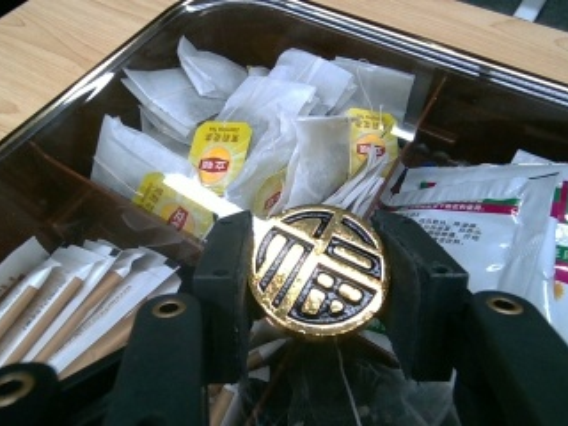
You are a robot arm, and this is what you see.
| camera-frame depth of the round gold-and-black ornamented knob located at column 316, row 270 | 0.09 m. |
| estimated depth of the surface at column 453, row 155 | 0.19 m. |
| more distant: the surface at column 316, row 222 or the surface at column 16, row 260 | The surface at column 16, row 260. |
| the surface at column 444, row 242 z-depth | 0.14 m. |
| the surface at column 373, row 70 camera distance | 0.18 m. |
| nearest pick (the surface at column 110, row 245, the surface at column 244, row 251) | The surface at column 244, row 251. |
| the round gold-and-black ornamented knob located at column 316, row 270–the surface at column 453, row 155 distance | 0.14 m. |
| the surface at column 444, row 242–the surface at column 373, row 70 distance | 0.09 m. |
